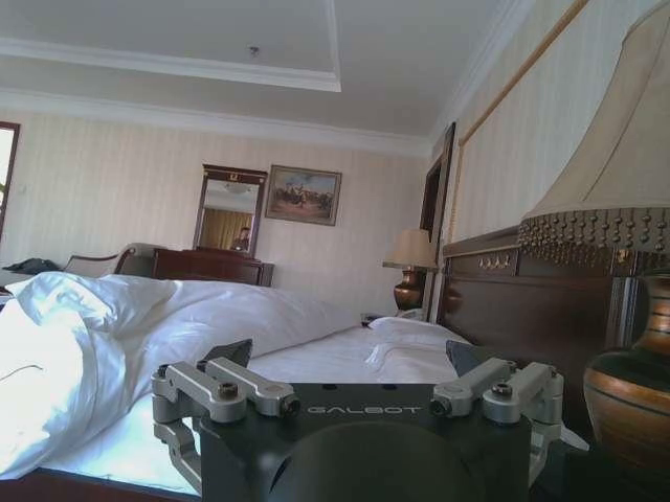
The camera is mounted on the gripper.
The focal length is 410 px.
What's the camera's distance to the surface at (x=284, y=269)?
About 4560 mm.

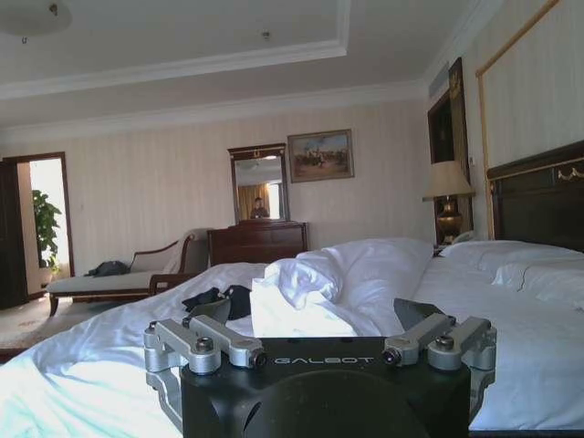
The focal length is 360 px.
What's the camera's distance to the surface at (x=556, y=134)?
About 1925 mm.

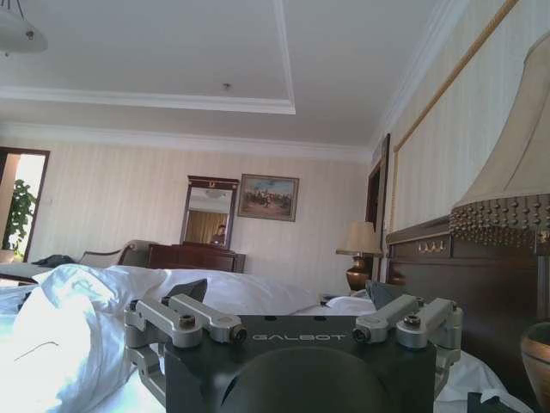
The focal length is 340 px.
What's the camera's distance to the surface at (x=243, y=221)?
About 4630 mm.

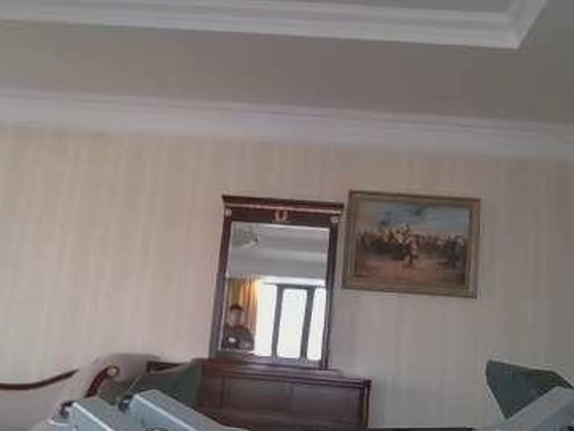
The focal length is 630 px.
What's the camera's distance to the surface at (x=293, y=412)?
About 3137 mm.

